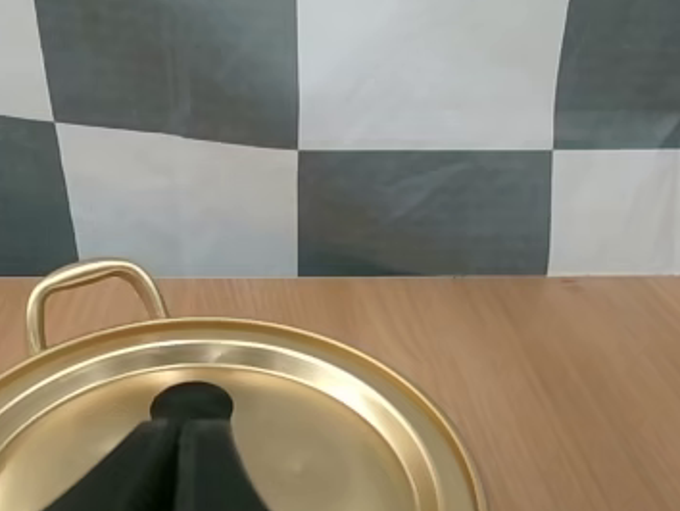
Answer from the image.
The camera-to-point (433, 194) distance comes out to 18.2 inches.
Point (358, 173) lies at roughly 17.8 inches from the camera.
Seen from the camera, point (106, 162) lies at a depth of 18.3 inches.
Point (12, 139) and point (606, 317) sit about 14.9 inches from each other.
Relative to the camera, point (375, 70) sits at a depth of 17.3 inches.
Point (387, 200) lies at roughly 18.1 inches from the camera.
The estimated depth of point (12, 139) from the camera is 18.3 inches.
